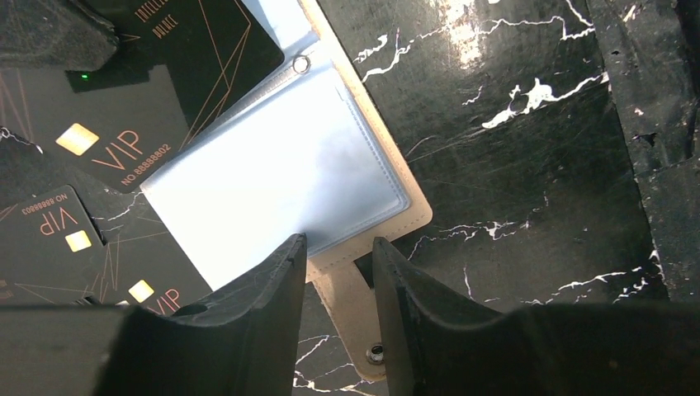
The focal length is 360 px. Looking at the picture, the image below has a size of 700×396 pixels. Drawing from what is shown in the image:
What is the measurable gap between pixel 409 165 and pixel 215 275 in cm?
10.1

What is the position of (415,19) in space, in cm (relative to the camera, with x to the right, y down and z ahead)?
(2.6, -6.5, 12.7)

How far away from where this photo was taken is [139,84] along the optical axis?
118 mm

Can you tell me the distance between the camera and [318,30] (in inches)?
5.12

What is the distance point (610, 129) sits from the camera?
0.427 ft

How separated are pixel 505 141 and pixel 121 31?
5.35 inches

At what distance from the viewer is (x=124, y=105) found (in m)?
0.121

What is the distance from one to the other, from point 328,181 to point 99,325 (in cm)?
11.4

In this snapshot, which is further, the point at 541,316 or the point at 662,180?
the point at 662,180

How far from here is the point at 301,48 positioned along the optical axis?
130mm

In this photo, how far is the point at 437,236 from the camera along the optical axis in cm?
15.0

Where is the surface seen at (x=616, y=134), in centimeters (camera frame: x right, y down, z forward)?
(10.1, -2.5, 13.0)

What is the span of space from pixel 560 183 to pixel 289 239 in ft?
0.355

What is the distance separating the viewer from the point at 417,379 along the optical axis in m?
0.064

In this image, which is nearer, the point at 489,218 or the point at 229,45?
the point at 229,45

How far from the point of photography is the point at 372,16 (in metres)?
0.129

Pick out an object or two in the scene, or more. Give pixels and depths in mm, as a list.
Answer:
- sleeve (272, 165): 144 mm

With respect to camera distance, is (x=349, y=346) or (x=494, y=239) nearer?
(x=494, y=239)
